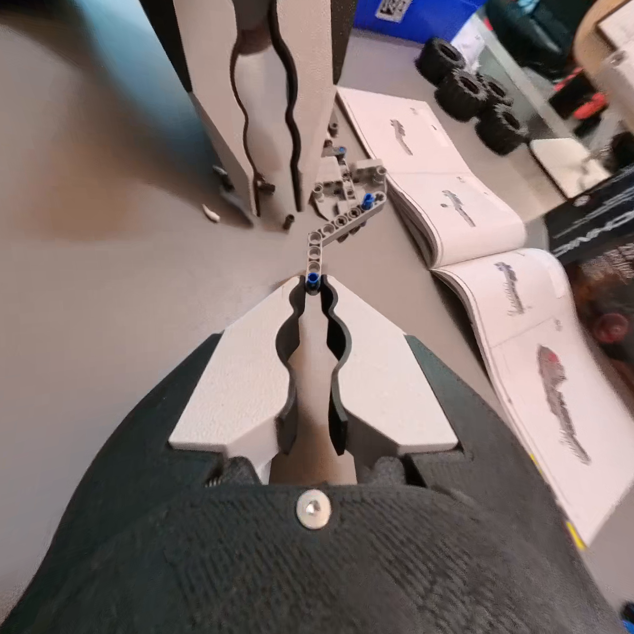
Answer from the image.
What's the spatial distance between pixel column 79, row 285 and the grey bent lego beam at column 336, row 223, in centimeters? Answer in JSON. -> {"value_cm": 12.5}
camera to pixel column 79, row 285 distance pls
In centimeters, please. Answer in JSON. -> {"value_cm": 13.4}
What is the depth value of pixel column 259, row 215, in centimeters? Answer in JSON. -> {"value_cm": 17.4}
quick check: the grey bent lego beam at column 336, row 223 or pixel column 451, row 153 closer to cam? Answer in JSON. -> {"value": "grey bent lego beam at column 336, row 223"}
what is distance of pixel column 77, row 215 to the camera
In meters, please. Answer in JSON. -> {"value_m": 0.144}
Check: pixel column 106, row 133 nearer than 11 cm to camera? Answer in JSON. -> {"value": false}
